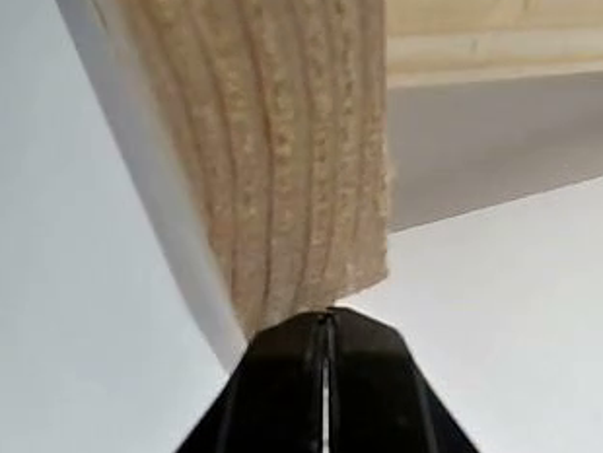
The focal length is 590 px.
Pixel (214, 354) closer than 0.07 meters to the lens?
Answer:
no
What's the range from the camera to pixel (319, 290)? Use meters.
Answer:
Pixel (319, 290) sits about 0.100 meters away.
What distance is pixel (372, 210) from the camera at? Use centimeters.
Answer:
9.9 centimeters or so.
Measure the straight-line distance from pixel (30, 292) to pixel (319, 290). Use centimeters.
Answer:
That's roughly 9.7 centimeters.
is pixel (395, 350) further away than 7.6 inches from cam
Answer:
no
